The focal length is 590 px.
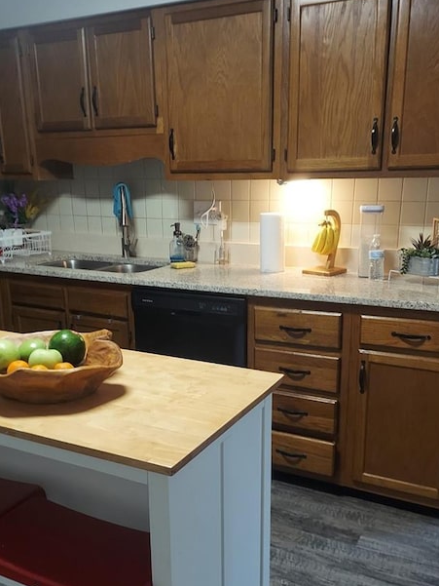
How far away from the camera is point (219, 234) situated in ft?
11.0

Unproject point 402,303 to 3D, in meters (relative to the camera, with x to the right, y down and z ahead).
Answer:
(0.73, 0.04, 2.34)

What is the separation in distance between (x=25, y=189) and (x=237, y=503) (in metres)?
3.22

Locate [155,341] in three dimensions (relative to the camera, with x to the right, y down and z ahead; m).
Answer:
(-0.33, 0.25, 2.97)

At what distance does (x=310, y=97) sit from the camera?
2701 millimetres

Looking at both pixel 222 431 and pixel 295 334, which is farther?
pixel 295 334

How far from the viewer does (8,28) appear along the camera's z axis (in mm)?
3432

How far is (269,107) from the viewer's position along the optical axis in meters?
2.80

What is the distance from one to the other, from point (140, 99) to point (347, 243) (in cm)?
130

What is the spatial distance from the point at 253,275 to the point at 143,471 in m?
1.92

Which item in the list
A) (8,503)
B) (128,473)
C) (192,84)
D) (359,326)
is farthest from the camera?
(192,84)

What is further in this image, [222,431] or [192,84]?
[192,84]

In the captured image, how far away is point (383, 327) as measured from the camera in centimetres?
240

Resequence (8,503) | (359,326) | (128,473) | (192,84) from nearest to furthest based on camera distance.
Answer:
1. (128,473)
2. (8,503)
3. (359,326)
4. (192,84)

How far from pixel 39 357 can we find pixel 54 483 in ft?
1.59

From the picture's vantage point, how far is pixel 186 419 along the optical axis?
1.28 meters

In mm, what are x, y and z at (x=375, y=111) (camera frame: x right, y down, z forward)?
(665, -768, 2578)

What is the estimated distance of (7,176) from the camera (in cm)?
373

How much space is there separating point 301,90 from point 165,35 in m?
0.77

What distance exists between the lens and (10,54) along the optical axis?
3482mm

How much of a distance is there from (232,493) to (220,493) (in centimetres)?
7

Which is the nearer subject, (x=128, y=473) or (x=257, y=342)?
(x=128, y=473)

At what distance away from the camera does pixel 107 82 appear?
320cm
